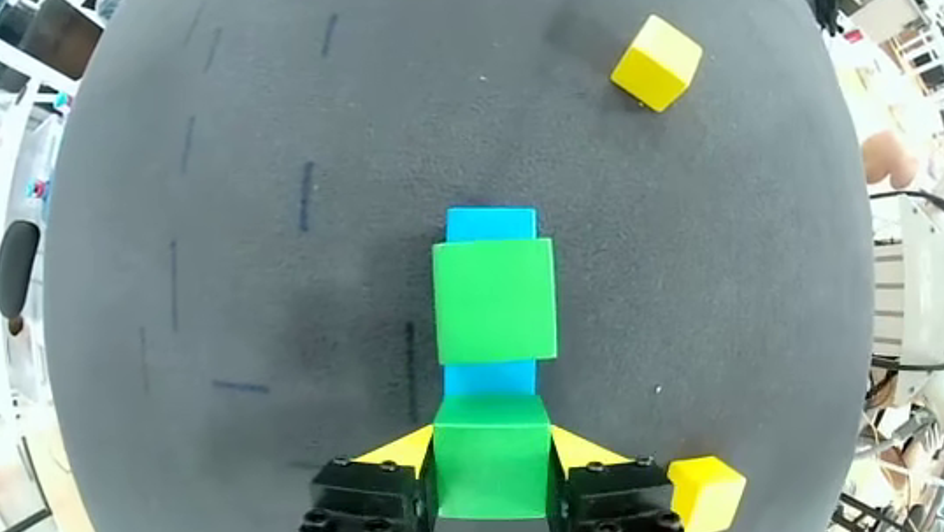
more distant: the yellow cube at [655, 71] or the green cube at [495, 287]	yellow cube
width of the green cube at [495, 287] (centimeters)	2.9
